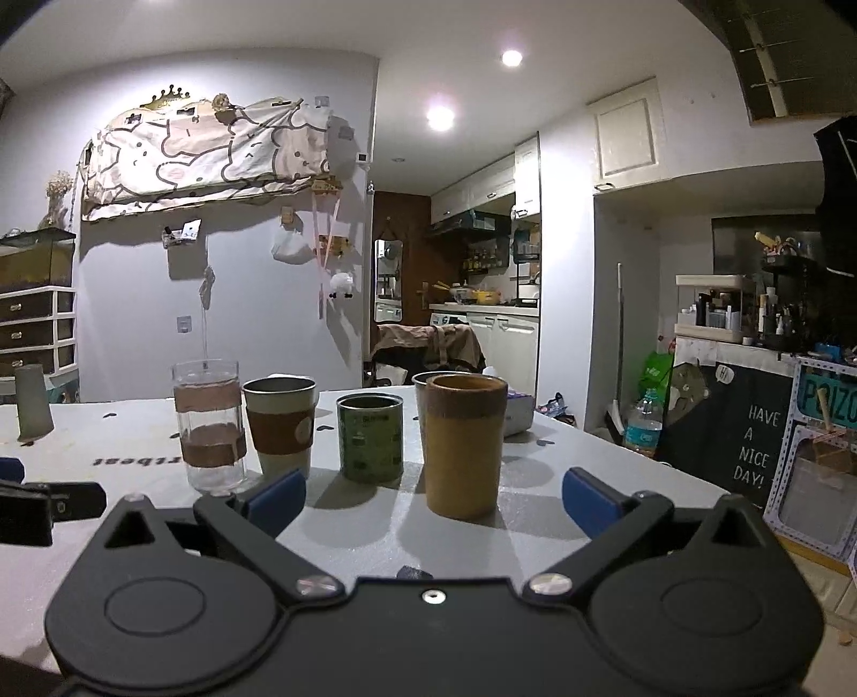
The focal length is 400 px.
Input: If a detector's box for the beige cup at (281, 402) landed squarely on the brown cup at (465, 407), is the box displaced to the left or right of where it belongs?
A. right
B. left
Output: A
Input: If the beige cup at (281, 402) slides right in the image, does the sideways gap between it and the brown cup at (465, 407) get smaller?
A. yes
B. no
Output: A
